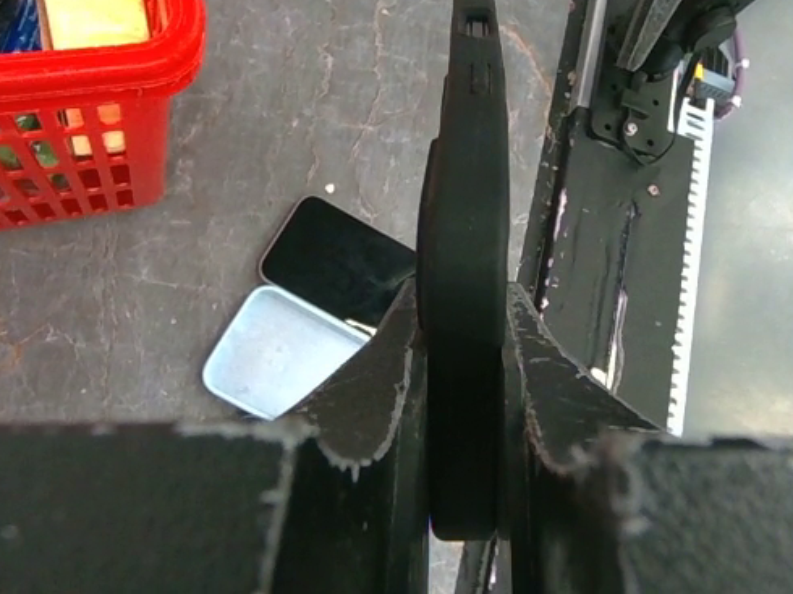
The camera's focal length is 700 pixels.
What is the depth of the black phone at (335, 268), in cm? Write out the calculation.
Actual size ~ 6.7 cm
Endpoints: (315, 306), (362, 220)
Apparent size = sqrt((362 - 315)**2 + (306 - 220)**2) = 98 px
Distance from the camera = focal length * actual size / apparent size = 700 * 6.7 / 98 = 47.9 cm
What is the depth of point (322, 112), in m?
0.520
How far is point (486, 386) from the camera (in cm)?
11.0
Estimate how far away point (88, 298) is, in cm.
43.3
